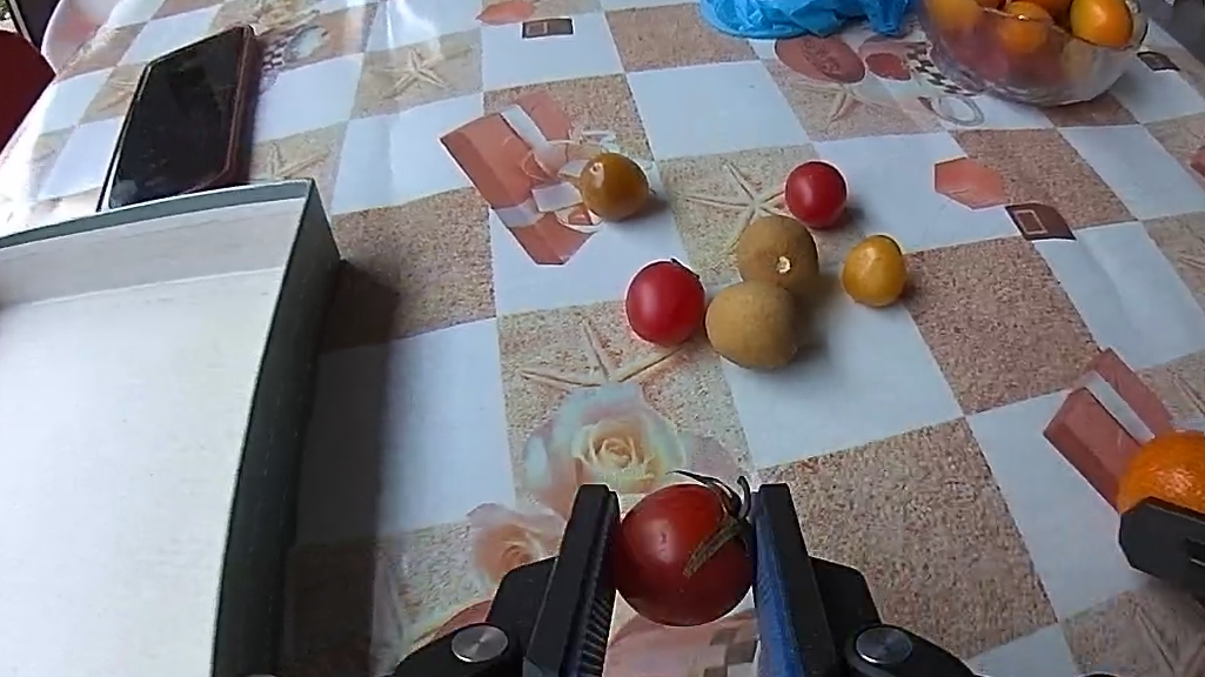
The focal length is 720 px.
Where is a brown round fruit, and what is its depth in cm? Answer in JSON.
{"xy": [751, 315], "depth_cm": 19.6}
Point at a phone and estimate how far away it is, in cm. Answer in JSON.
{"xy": [183, 140], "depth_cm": 27.3}
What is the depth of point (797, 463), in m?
0.192
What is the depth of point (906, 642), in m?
0.078
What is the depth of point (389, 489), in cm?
18.2
